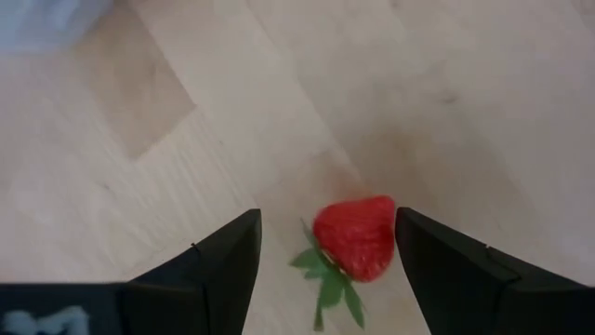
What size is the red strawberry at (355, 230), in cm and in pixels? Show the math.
Physical span: about 2.8 cm
Edges: (351, 201), (364, 281)
Apparent span = sqrt((364 - 351)^2 + (281 - 201)^2) = 81 px
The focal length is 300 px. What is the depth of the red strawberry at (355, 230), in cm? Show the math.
Depth = focal length * physical span / apparent span = 300 * 2.8 / 81 = 10.4 cm
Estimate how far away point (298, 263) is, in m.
0.137
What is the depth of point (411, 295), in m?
0.126
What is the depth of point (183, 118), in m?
0.144
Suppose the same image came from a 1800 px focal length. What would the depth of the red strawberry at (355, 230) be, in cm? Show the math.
Depth = focal length * physical span / apparent span = 1800 * 2.8 / 81 = 62.2 cm
